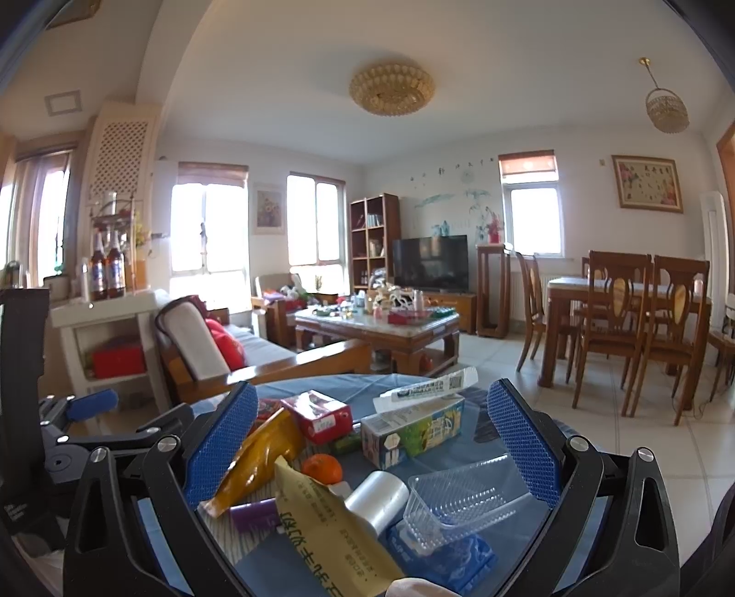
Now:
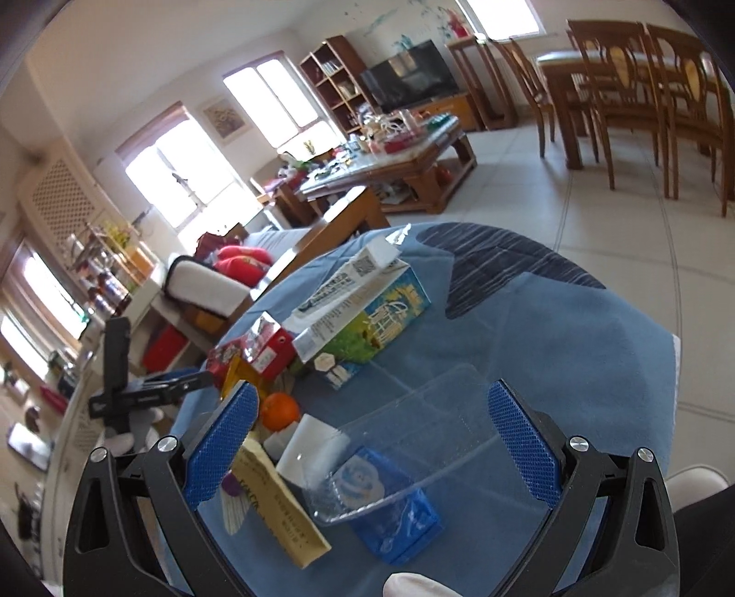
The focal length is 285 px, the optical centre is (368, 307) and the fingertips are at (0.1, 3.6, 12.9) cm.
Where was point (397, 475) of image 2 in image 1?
[454, 525]
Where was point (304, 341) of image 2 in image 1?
[375, 422]
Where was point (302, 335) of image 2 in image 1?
[372, 418]
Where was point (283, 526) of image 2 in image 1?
[346, 560]
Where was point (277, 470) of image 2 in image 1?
[347, 508]
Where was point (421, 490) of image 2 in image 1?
[478, 535]
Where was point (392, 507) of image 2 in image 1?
[450, 549]
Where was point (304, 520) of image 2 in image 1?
[376, 553]
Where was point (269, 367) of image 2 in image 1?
[325, 431]
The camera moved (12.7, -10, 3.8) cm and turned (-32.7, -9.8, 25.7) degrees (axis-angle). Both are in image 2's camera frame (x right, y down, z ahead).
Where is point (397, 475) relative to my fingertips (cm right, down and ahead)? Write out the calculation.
Match in image 1: (454, 525)
Lens distortion: too large to triangulate
Estimated depth ≈ 16.7 cm
Right of the camera ≈ 1.9 cm
Down from the camera ≈ 11.3 cm
From the fingertips = (right, down, depth) - fingertips = (1.9, 11.3, 16.7) - (0.1, 3.6, 12.9) = (1.8, 7.7, 3.8) cm
Would closing now pinch that exact spot? no
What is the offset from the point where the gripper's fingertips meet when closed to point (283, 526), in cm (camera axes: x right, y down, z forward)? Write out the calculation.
Match in image 1: (346, 560)
Lens distortion: noticeable, but triangulation still works here
Without the rotation = (346, 560) rotated by (32.7, 9.8, -25.7) degrees = (450, 337)
Shift in y = 337 - 526 = -189 px
Pixels from centre = 337 - 307 = 30 px
Depth = (focal length · move down - pixels from centre · move ahead) / shift = (285 · (-10) - 30 · 3.8) / (-189) = (-2850 - 114) / (-189) = -2964 / (-189) = 15.7 cm
Right of the camera ≈ -6.3 cm
Down from the camera ≈ 16.2 cm
From the fingertips = (right, down, depth) - fingertips = (-6.3, 16.2, 15.7) - (0.1, 3.6, 12.9) = (-6.4, 12.6, 2.8) cm
Would closing now pinch that exact spot? no
